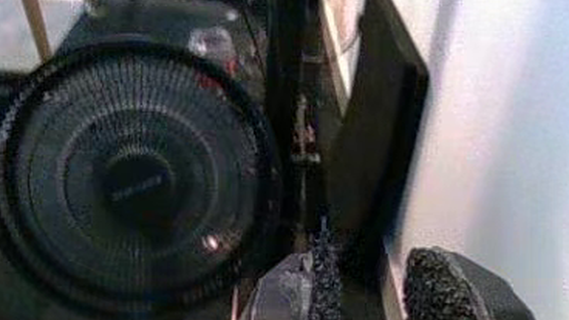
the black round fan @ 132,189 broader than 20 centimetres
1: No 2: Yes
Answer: 2
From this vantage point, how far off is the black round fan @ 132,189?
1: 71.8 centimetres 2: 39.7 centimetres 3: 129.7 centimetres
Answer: 1
